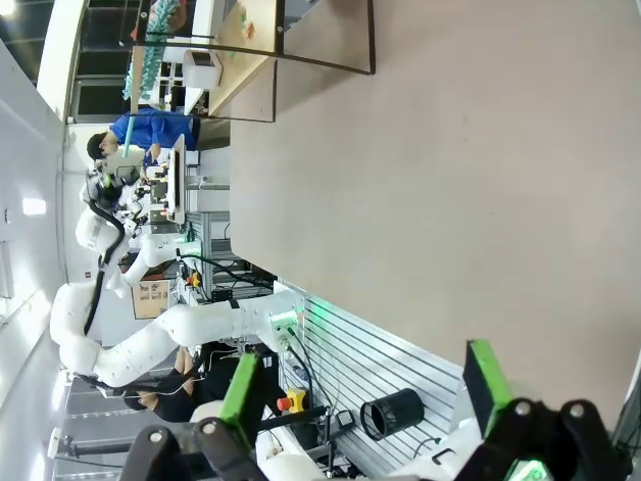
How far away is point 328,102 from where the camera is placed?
0.638 meters

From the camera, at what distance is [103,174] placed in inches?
37.25

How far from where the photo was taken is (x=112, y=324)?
5.614 meters

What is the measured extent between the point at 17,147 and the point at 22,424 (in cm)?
295.0

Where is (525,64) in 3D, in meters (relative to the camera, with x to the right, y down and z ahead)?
(0.205, -0.177, 0.305)

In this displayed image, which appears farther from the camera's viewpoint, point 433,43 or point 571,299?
point 433,43

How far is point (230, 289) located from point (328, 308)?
1.813m

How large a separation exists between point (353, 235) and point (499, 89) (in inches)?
13.00

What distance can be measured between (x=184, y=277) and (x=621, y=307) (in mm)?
3093

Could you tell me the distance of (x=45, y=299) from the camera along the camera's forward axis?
4.089 meters

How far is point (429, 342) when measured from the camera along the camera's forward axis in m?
0.460

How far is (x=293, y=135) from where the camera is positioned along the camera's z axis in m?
0.768

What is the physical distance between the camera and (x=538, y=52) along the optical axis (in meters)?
0.288

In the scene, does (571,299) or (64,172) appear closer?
(571,299)

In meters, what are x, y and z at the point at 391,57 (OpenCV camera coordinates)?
(0.101, -0.261, 0.482)

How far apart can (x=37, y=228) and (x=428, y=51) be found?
502.2 cm

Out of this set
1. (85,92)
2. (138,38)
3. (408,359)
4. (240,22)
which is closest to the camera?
(138,38)

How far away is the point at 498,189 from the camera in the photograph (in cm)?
35.5

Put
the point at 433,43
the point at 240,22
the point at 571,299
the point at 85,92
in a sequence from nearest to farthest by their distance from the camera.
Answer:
the point at 571,299 → the point at 433,43 → the point at 240,22 → the point at 85,92

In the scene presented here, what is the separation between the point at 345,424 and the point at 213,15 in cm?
192.7

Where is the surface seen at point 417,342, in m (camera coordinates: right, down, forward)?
(0.132, 0.137, 0.477)

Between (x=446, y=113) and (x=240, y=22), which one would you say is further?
(x=240, y=22)

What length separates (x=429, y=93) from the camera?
428 millimetres
